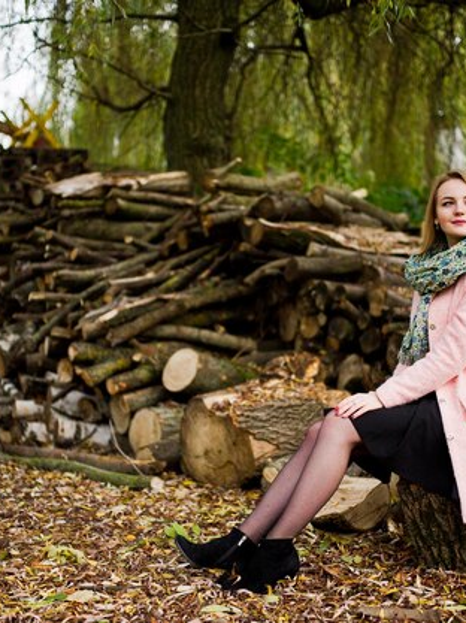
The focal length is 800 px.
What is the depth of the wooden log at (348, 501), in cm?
358.8
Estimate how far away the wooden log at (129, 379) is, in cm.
507.4
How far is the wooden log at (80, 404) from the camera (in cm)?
548.4
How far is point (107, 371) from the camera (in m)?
5.121
